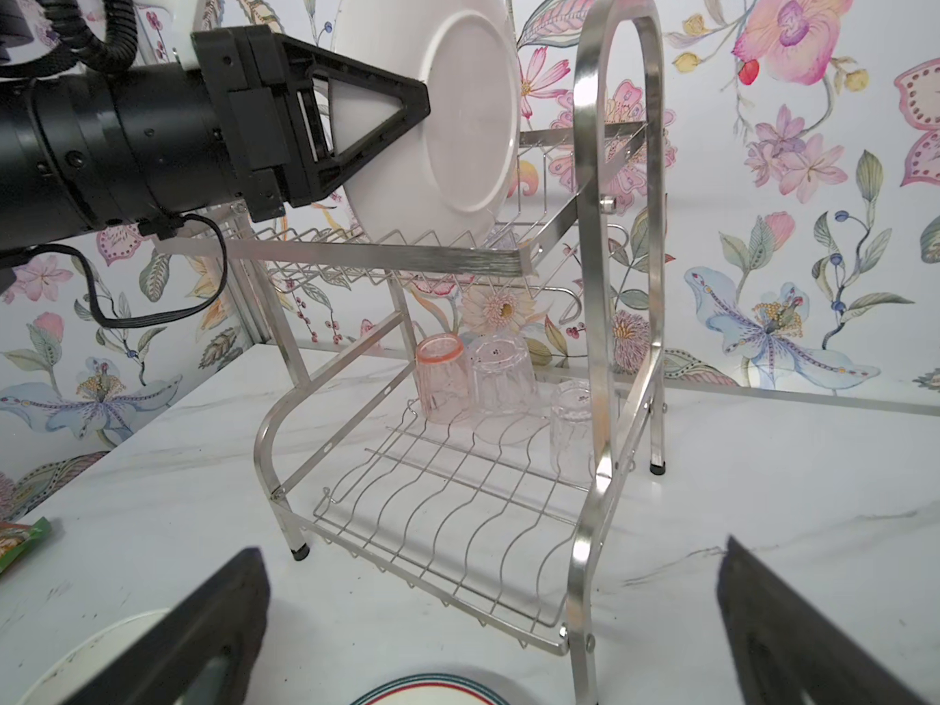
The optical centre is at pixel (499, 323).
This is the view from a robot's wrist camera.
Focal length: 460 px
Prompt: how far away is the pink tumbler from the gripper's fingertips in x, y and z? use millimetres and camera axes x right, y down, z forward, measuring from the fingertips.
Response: -49, 20, 421

